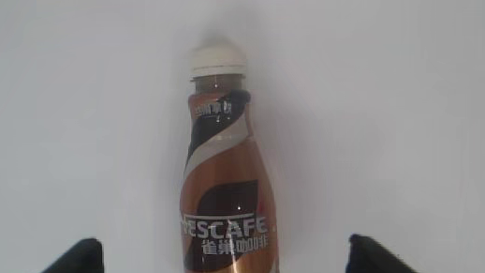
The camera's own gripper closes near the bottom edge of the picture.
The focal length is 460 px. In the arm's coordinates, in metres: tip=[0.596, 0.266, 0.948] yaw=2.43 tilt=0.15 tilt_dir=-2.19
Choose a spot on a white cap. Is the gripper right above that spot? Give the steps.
White cap: pixel (219, 61)
Spot straight below the gripper: (225, 151)
Gap right in the image ≈ -0.004 m
Gap up in the image ≈ 0.049 m
Image right, in the arm's axes = (cos(yaw), sin(yaw)) = (cos(2.43), sin(2.43)) = (-0.757, 0.653)
Image up, in the arm's axes = (-sin(yaw), cos(yaw)) = (-0.653, -0.757)
Move = gap right · image right + gap up · image up = -0.004 · (-0.757, 0.653) + 0.049 · (-0.653, -0.757) = (-0.029, -0.040) m
Goal = tip + move = (0.596, 0.266) + (-0.029, -0.040) = (0.567, 0.226) m
Length of the move = √((-0.029)² + (-0.040)²) = 0.049 m
Lined up (within 0.02 m)? 0.049 ≥ 0.02, so no
